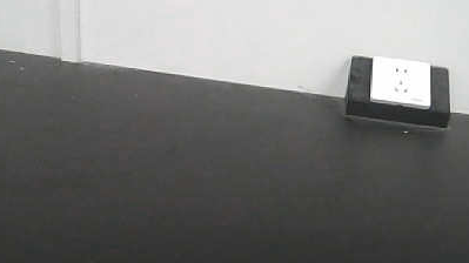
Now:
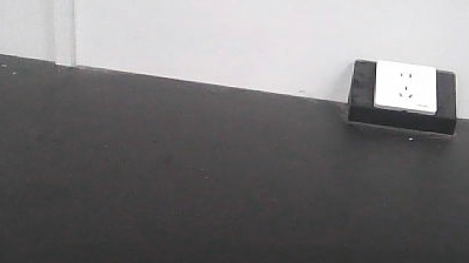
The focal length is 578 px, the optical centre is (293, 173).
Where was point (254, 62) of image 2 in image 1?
[254, 58]
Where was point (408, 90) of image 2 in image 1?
[403, 85]
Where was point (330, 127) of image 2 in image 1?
[328, 121]
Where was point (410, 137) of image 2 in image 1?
[406, 131]
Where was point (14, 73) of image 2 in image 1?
[22, 68]
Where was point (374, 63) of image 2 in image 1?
[370, 59]
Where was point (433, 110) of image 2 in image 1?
[427, 105]
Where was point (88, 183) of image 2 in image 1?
[97, 172]
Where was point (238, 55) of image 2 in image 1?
[238, 52]
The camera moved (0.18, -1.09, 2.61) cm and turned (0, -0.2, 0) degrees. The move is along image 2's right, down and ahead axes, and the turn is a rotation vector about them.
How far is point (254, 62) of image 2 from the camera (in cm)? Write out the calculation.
In image 1: (254, 58)
Lens distortion: small
Without the rotation = (254, 58) rotated by (0, 0.2, 0) degrees = (256, 58)
Parallax in y = 58 - 62 = -4 px, too small to triangulate
Depth by eye ~ 86.7 cm
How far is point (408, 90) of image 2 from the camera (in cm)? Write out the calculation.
In image 1: (403, 85)
Lens distortion: small
Without the rotation = (403, 85) rotated by (0, 0.2, 0) degrees = (405, 85)
Parallax in y = 85 - 90 = -5 px, too small to triangulate
Depth by eye ~ 81.2 cm
